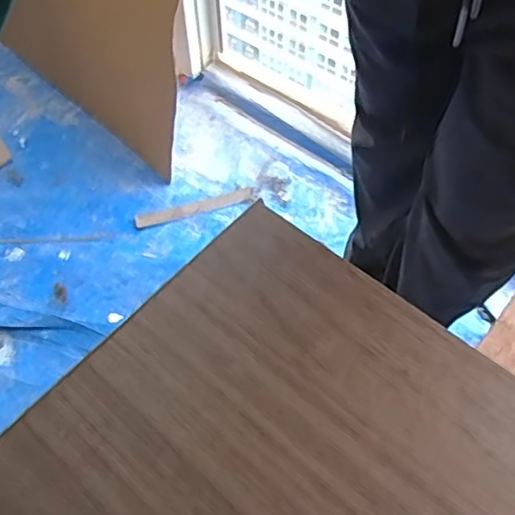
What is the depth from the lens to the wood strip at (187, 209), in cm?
120.8
